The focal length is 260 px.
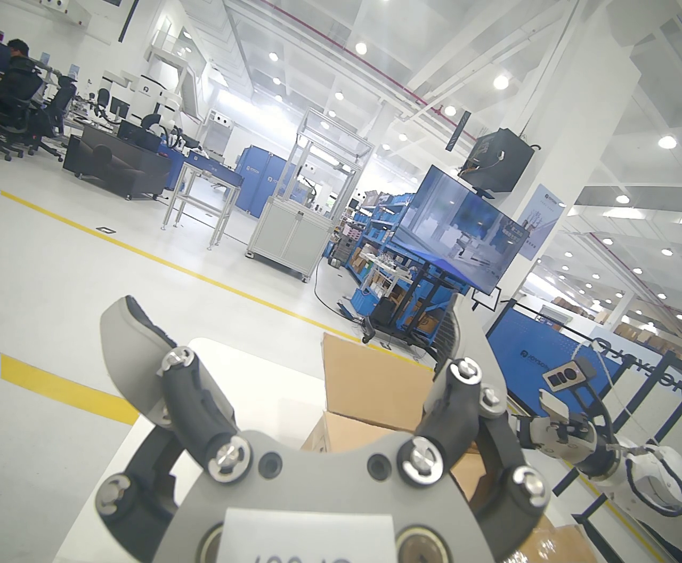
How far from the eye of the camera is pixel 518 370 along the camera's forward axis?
128.21 inches

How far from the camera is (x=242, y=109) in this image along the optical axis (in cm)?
687.8

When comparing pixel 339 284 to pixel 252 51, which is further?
pixel 252 51

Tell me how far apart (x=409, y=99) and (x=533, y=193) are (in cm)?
558.7

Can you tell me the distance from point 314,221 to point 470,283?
6.835ft

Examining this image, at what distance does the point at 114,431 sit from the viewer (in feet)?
2.708

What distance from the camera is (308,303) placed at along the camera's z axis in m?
2.938

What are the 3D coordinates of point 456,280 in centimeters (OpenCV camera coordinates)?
(157.7, -7.6, 304.6)

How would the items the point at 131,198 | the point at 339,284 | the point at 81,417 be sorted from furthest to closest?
the point at 339,284 > the point at 131,198 > the point at 81,417

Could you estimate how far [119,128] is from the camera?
3.320 metres

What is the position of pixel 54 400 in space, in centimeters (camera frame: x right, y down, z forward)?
(-94.4, 39.7, 80.5)

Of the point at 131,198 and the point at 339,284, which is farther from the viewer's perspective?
the point at 339,284

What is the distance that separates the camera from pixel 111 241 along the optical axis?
6.829 feet

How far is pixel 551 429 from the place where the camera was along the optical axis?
32.6 centimetres

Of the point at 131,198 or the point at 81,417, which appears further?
the point at 131,198

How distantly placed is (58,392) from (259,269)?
8.163ft

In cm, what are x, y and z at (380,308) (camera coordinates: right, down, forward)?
(61.3, 25.4, 287.8)

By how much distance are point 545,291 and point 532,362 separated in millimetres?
3634

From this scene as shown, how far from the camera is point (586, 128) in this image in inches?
120.30

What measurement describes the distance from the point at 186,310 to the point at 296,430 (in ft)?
5.148

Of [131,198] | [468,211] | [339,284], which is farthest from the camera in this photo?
[339,284]

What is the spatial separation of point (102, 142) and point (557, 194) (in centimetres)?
610.8

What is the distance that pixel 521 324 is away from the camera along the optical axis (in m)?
3.418
